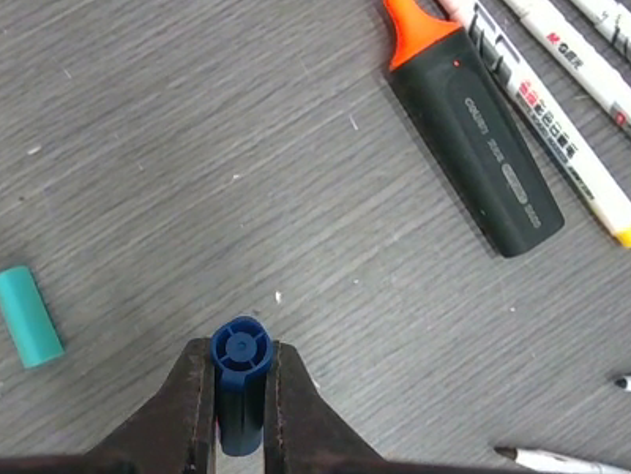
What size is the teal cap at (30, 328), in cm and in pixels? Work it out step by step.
Actual size ≈ 3.0 cm
Edges: (6, 270), (45, 362)
Size in pixels = √((45 - 6)² + (362 - 270)²) = 100 px
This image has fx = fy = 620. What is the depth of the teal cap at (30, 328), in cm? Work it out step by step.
Depth = focal length × actual size / size in pixels = 620 × 3.0 / 100 = 18.6 cm
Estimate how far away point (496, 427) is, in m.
0.211
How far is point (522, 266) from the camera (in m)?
0.211
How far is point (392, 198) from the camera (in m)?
0.207
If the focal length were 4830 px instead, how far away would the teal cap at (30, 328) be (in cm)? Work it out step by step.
Depth = focal length × actual size / size in pixels = 4830 × 3.0 / 100 = 144.9 cm
